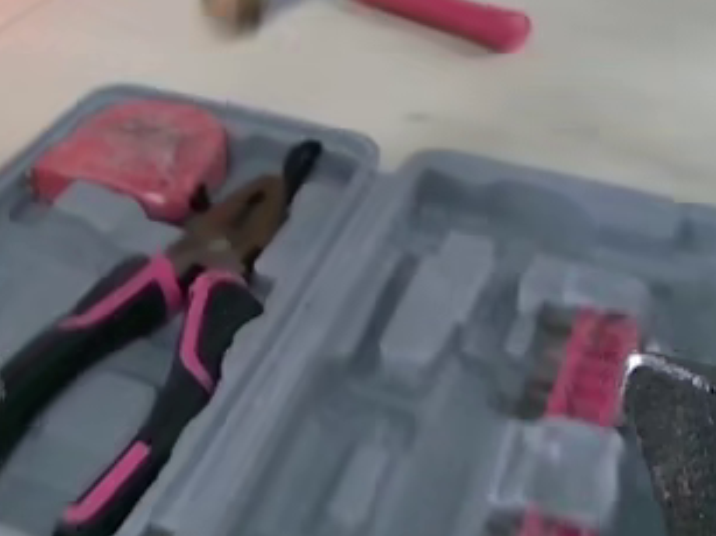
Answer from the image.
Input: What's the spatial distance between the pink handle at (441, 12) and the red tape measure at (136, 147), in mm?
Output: approximately 194mm
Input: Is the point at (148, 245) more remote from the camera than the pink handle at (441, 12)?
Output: no
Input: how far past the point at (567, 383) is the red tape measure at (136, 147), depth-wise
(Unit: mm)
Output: approximately 71mm
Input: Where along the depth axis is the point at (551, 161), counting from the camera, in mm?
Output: approximately 371mm
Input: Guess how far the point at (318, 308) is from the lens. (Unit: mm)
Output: approximately 264mm
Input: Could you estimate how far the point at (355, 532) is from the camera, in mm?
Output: approximately 218mm
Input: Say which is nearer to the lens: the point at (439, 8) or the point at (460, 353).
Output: the point at (460, 353)
